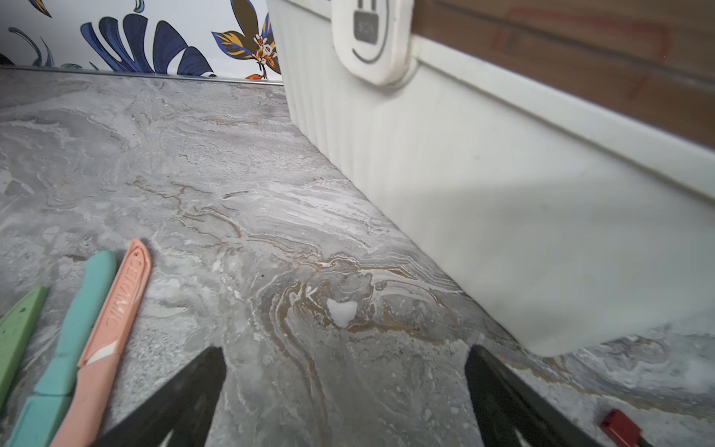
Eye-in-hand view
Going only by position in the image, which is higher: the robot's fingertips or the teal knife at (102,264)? The teal knife at (102,264)
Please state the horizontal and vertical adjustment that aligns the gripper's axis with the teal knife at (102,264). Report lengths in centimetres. Left: 18.1 centimetres / down: 2.3 centimetres
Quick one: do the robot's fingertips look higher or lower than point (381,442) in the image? Higher
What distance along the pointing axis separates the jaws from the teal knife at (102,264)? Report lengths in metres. 0.086 metres
